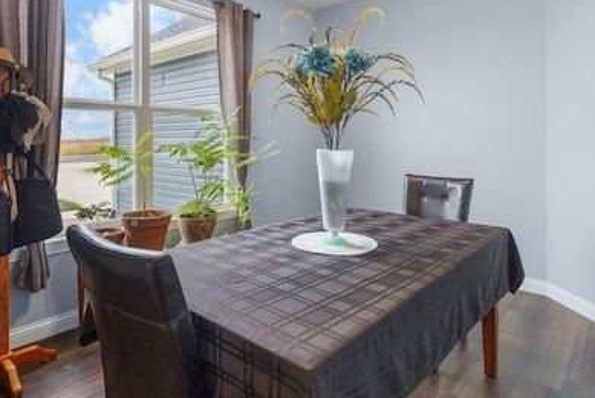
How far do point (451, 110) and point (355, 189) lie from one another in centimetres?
128

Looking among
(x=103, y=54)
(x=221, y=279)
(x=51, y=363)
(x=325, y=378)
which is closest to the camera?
(x=325, y=378)

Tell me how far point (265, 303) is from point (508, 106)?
296 centimetres

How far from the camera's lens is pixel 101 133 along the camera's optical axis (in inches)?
106

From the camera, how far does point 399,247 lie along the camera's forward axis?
1668 mm

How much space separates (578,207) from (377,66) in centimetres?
206

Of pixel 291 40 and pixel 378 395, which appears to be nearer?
pixel 378 395

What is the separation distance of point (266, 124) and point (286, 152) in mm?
418

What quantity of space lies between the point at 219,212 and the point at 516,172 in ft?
8.17

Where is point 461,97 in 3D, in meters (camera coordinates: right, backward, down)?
(1.43, -3.41, -0.92)

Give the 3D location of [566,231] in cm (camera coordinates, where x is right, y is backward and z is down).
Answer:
(198, -303, 22)

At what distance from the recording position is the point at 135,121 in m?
2.80

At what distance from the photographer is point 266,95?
3.78 m

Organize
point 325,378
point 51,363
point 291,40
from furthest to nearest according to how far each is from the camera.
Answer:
point 291,40 > point 51,363 > point 325,378

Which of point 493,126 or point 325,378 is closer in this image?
point 325,378

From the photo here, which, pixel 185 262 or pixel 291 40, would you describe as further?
pixel 291 40

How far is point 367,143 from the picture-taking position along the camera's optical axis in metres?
4.07

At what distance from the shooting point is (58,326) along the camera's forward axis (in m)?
2.47

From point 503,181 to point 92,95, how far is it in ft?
10.7

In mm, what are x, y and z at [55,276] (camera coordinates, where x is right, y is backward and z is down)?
(-1514, -2434, 466)

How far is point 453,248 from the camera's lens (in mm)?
1660

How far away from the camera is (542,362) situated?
2313mm

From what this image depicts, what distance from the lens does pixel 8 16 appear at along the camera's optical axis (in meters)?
1.93
